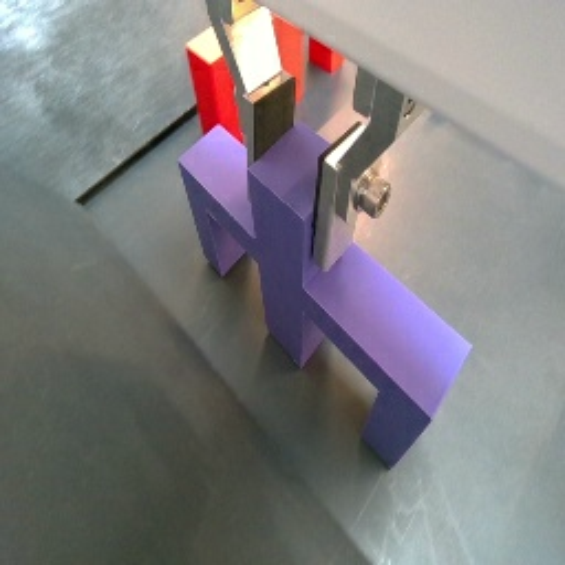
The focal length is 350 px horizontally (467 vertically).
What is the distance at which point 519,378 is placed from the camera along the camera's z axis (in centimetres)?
19.9

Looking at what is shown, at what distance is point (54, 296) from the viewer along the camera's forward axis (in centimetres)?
17.0

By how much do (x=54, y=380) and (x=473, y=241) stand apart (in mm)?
257

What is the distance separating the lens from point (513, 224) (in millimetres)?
249

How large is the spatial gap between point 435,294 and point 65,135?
0.287 m

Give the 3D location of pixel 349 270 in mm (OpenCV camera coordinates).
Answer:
(36, -5, 168)

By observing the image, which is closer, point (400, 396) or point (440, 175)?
point (400, 396)

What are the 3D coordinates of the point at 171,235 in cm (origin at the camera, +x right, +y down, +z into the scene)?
(-7.9, -2.8, 26.0)

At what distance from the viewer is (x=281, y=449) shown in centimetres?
18.9

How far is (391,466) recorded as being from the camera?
0.586 ft

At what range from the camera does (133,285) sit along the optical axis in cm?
22.1

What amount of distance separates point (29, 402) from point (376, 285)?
144 mm

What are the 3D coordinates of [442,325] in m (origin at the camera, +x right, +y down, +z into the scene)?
(0.074, 0.014, 0.153)

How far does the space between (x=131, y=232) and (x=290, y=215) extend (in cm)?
16.8

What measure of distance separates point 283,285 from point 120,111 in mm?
201

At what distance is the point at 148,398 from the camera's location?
0.155 m

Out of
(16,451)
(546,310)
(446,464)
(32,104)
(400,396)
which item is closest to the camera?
(16,451)

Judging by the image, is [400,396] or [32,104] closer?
[400,396]

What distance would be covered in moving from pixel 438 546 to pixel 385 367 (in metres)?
0.078

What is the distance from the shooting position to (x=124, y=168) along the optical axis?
0.294m

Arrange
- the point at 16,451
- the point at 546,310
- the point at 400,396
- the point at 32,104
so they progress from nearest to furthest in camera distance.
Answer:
the point at 16,451
the point at 400,396
the point at 546,310
the point at 32,104

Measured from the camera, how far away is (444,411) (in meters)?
0.193
